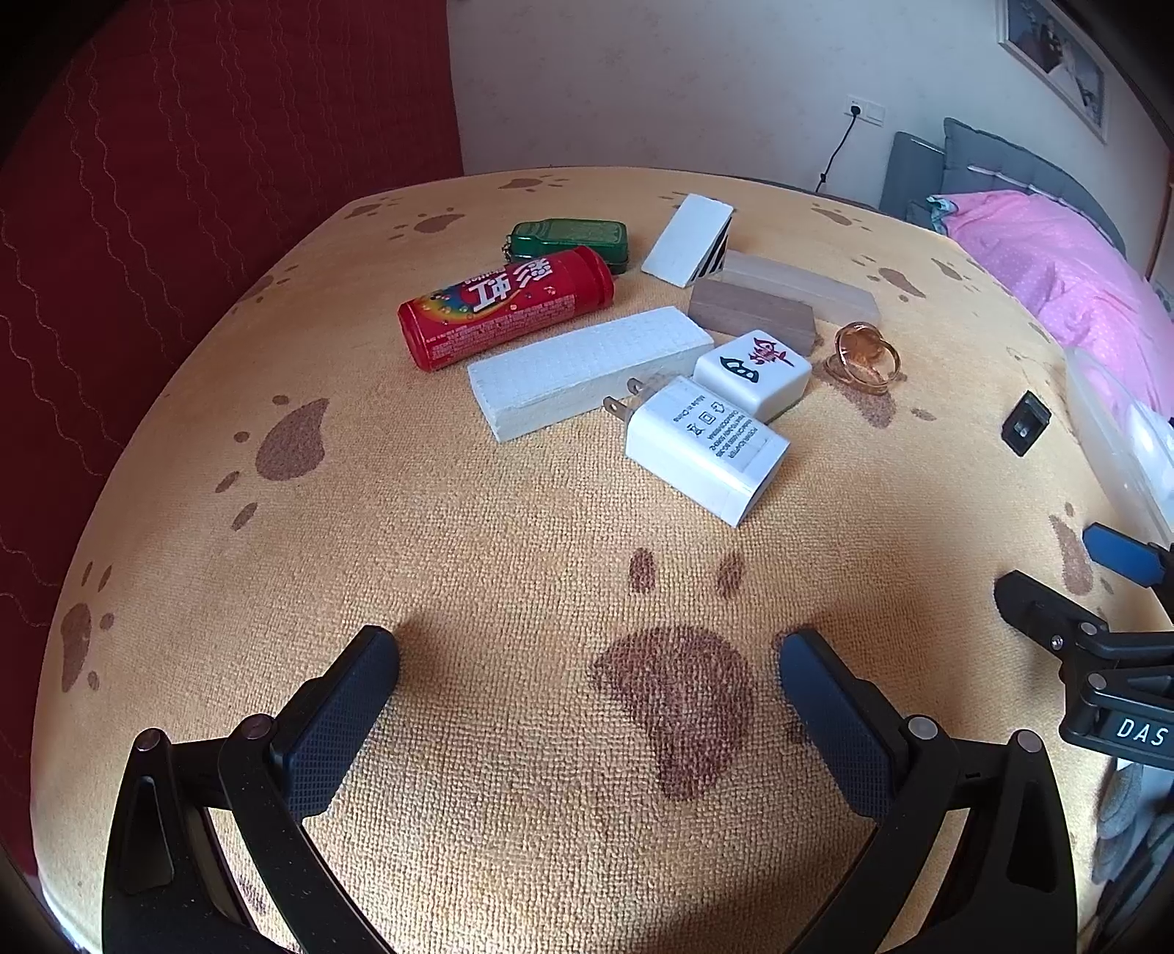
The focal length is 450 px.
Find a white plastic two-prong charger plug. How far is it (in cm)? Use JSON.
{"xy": [703, 445], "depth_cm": 12.2}
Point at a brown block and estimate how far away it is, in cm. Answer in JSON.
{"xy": [719, 306], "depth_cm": 18.1}
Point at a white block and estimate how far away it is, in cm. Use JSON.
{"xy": [536, 385], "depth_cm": 14.6}
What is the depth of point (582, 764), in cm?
9.3
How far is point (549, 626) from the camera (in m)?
0.113
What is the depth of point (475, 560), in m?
0.124
